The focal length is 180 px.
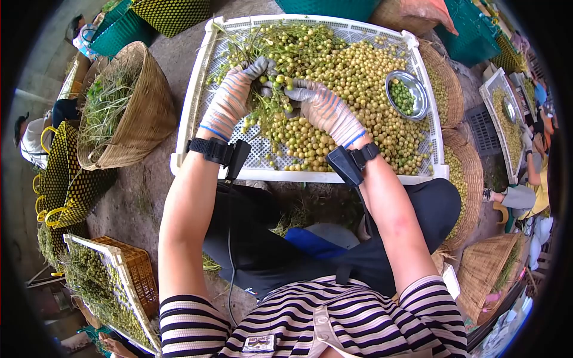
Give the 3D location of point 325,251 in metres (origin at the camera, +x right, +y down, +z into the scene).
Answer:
(0.133, 0.242, 0.542)

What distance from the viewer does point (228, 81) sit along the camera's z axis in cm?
25.9

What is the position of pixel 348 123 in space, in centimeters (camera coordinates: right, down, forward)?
(11.2, -9.0, 29.3)

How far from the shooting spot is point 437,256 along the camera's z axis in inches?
21.11

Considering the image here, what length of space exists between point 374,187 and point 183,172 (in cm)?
30.6

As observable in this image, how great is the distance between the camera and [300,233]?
0.55 m

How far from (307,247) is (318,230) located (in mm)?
68

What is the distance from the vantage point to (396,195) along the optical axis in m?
0.27

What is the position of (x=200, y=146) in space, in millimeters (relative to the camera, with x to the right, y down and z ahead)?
(-124, -43, 251)

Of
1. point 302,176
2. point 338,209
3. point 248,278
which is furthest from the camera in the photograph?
point 338,209

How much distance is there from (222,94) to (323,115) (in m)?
0.17

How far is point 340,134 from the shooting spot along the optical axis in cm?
31.2

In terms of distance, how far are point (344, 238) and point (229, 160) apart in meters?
0.46

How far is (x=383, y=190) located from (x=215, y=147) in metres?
0.28

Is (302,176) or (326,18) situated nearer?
(302,176)

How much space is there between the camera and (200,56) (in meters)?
0.48

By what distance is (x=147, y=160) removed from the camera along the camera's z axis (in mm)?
812

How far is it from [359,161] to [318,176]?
0.16 m

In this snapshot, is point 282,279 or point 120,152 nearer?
point 282,279

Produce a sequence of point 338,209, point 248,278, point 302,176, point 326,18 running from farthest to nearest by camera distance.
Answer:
point 338,209
point 326,18
point 302,176
point 248,278

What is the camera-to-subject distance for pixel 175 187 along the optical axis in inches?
9.21

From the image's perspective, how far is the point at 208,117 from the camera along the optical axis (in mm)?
259
